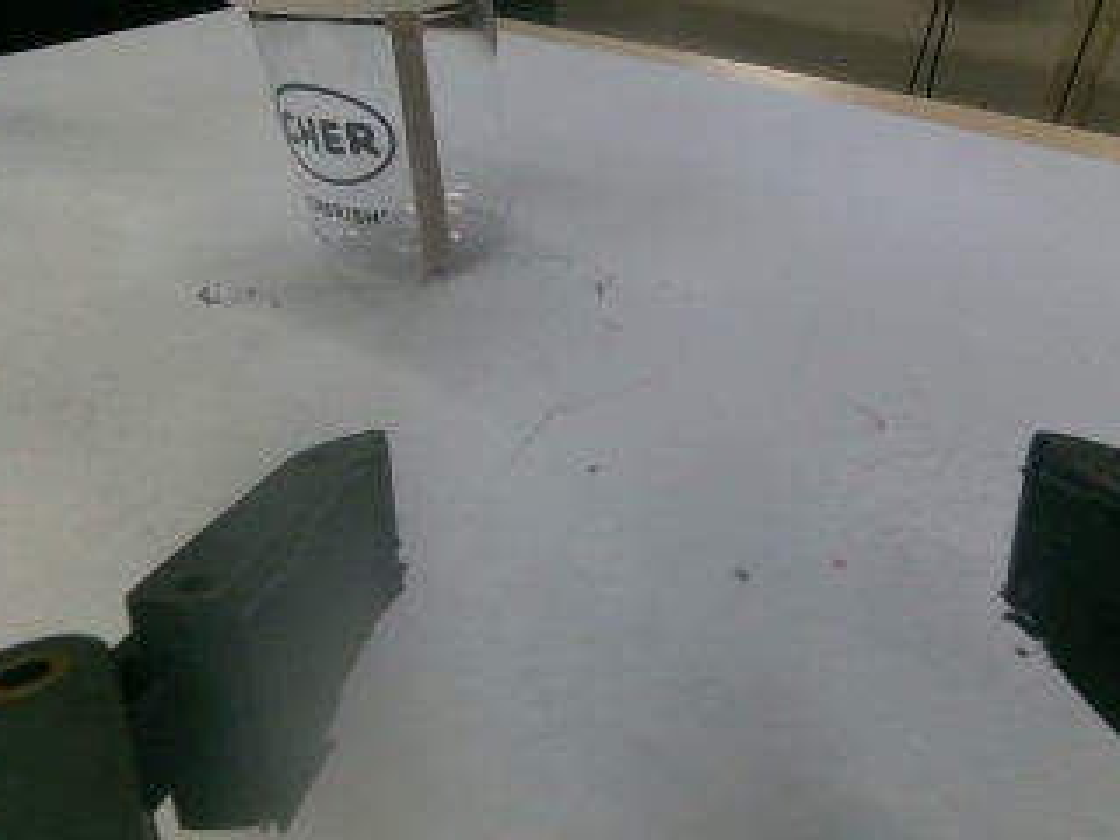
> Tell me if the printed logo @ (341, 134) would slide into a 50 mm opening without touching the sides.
Yep
